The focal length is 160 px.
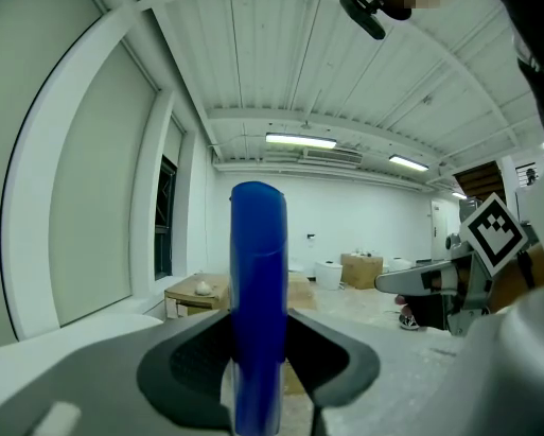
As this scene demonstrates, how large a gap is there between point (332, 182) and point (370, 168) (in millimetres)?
1102

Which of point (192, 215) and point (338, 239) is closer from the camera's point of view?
point (192, 215)

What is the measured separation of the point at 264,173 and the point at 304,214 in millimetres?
1260

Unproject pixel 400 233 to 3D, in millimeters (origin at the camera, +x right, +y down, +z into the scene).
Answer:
(3363, 354, 3685)

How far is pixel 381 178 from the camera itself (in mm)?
3422

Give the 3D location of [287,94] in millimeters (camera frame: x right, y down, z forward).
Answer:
(243, -1623, 1876)

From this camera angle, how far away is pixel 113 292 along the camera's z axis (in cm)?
79.2

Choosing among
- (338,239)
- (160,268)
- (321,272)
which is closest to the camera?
(160,268)

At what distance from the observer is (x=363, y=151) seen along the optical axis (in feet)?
9.499

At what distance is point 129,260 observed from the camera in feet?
3.321

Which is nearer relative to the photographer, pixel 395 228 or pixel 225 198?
pixel 225 198

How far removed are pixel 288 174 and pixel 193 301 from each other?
3.169 m

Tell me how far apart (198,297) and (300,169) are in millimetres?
2942

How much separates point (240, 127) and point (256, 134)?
30.8cm

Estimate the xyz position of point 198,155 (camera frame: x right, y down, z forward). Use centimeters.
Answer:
(-110.1, -98.5, 225.0)

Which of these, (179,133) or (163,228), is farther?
(179,133)

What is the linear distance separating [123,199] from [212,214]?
2016mm

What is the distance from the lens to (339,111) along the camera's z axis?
210.3cm

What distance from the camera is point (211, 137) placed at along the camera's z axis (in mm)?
2405

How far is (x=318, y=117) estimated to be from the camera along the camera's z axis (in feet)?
7.052

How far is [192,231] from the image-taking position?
2023mm

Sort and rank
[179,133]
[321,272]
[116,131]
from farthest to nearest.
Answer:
[321,272] > [179,133] > [116,131]

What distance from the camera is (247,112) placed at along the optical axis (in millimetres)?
2041
